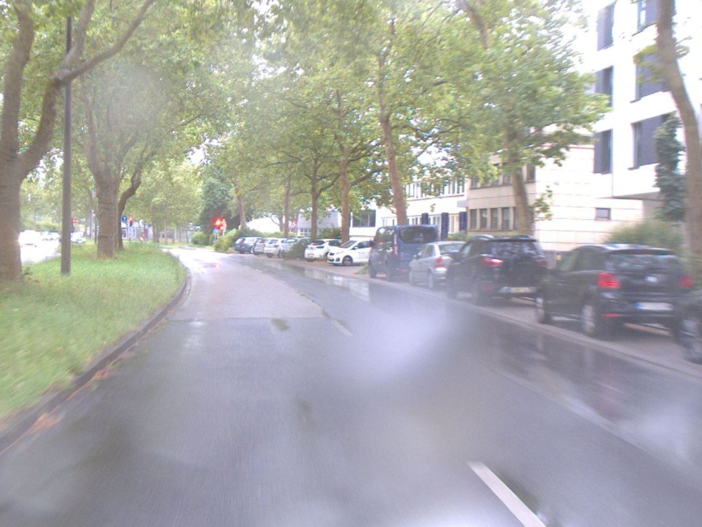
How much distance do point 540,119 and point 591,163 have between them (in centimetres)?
3222

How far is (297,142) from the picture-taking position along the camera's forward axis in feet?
198

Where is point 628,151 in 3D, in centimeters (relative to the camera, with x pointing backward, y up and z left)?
(-4515, 516, -1336)

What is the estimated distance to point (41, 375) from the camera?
8928 millimetres

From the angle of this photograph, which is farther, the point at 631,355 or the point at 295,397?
the point at 631,355

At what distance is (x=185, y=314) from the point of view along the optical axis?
19434 mm

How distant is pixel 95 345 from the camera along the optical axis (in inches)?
460

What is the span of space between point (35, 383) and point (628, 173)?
4044cm

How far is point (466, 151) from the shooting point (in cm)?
4621

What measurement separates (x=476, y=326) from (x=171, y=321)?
7.62 meters

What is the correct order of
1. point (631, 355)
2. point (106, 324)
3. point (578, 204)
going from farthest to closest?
point (578, 204) → point (106, 324) → point (631, 355)

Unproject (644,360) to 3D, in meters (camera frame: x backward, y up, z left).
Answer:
(-12.29, -1.20, -3.82)

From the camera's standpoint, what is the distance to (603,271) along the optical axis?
1488 centimetres

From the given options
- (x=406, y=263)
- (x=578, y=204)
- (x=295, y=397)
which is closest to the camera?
(x=295, y=397)

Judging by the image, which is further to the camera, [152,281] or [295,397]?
[152,281]

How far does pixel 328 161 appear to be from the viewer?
6193 cm

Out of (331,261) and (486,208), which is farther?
(486,208)

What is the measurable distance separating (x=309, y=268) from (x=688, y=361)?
148 feet

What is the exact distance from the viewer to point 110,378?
35.0ft

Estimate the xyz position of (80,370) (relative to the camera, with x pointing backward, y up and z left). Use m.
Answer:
(-10.12, -1.13, 2.98)

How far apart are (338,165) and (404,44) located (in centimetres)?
2399

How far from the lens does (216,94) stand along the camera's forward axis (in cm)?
5268

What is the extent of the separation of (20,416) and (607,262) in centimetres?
1000
